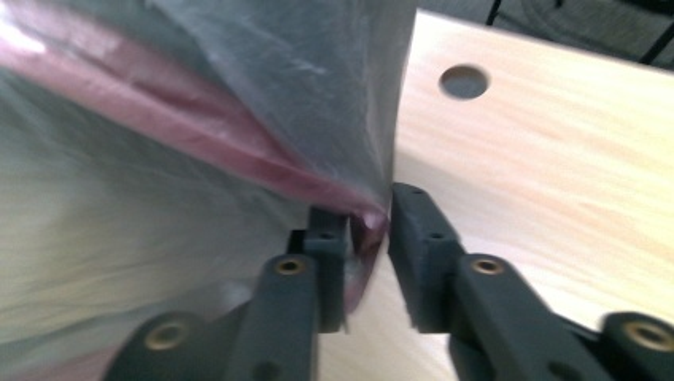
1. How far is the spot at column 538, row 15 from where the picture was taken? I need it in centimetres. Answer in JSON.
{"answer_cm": 123.9}
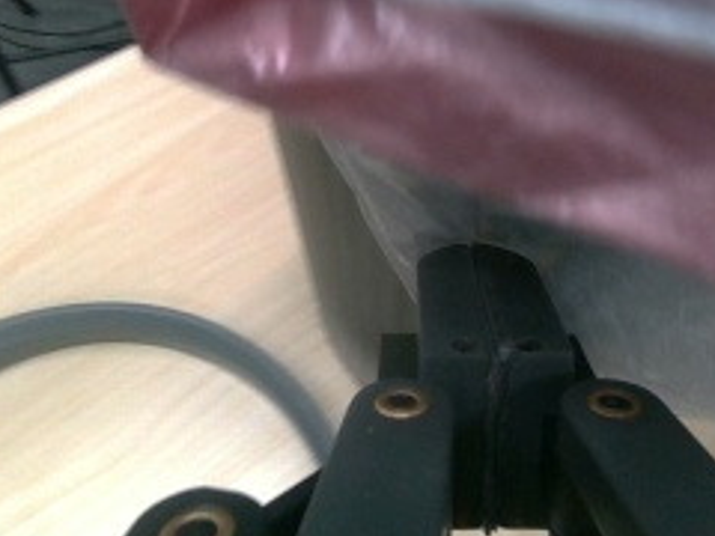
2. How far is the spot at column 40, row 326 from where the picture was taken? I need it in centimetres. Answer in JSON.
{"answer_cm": 32.6}
